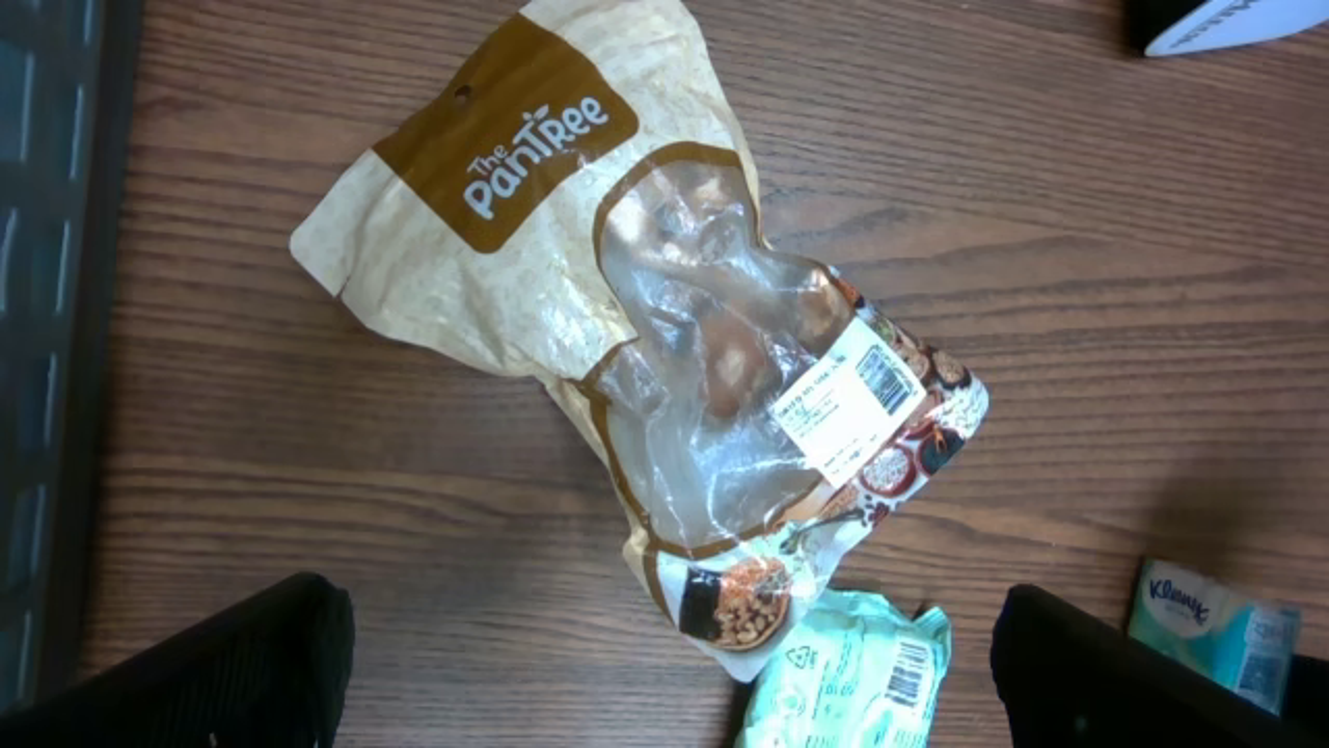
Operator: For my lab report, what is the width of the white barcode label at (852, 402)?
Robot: 0.047 meters.
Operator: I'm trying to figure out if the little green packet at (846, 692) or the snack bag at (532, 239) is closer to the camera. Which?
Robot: The snack bag.
